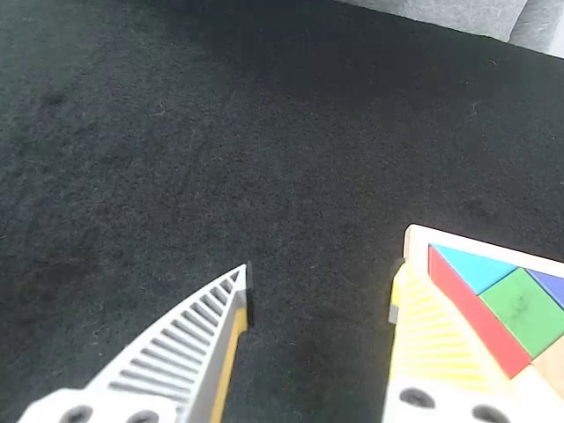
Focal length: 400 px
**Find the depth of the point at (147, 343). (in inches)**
3.8

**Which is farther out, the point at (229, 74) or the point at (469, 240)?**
point at (229, 74)

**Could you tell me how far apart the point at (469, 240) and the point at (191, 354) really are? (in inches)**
7.1

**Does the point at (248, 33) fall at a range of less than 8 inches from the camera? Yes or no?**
No.

